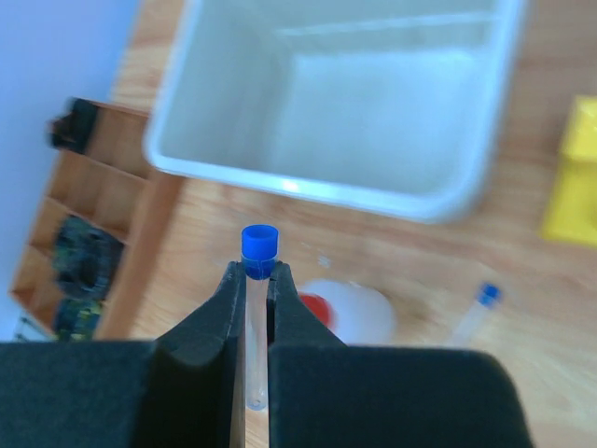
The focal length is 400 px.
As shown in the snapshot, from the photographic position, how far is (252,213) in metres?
0.479

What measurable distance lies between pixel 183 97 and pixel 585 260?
1.214 ft

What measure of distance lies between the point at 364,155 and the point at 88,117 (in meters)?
0.429

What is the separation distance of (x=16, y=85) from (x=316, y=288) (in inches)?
23.90

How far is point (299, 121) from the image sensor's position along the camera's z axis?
18.44 inches

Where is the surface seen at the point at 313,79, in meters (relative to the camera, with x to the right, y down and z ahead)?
(0.018, -0.169, 0.470)

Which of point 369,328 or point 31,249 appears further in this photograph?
point 31,249

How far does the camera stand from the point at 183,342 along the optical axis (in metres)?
0.077

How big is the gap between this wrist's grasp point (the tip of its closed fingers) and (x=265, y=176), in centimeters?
15.3

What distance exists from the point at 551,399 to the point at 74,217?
1.971 feet

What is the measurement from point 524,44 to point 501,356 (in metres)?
0.273

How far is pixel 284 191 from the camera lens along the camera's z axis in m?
0.283

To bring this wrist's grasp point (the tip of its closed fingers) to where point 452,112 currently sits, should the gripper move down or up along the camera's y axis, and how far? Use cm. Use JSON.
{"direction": "up", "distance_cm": 12.3}

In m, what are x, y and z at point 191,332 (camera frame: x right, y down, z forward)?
(-0.022, 0.023, 0.082)

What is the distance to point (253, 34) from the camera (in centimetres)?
44.1

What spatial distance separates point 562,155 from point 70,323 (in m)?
0.592

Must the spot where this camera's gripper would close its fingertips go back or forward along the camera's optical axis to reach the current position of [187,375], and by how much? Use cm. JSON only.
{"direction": "back", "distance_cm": 10.5}

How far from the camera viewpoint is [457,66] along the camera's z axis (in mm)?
387

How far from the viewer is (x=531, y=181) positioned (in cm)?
34.2

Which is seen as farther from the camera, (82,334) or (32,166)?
(32,166)

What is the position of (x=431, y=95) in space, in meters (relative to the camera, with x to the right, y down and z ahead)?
(0.129, -0.125, 0.395)

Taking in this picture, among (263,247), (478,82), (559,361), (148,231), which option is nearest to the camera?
(263,247)

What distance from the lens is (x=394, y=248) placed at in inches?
15.25

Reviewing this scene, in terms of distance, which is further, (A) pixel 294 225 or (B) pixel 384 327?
(A) pixel 294 225

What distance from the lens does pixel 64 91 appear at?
659 mm

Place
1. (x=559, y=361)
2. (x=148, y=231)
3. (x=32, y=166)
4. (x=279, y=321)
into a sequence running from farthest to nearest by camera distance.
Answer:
(x=32, y=166) → (x=148, y=231) → (x=559, y=361) → (x=279, y=321)

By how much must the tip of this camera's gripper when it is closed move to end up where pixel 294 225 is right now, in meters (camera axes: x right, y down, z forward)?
(0.008, -0.017, 0.299)
